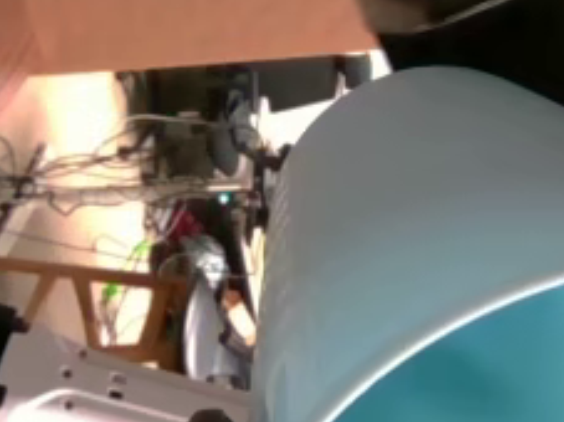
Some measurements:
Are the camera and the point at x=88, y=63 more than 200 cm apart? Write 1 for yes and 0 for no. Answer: 0
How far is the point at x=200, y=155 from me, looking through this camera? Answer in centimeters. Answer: 278.1 cm.
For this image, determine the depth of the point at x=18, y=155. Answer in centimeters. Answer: 272.9 cm.
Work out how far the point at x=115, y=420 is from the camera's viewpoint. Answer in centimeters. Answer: 45.3 cm.
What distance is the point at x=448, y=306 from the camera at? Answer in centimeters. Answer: 6.8 cm.
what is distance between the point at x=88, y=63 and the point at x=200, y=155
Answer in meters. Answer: 1.831 m.
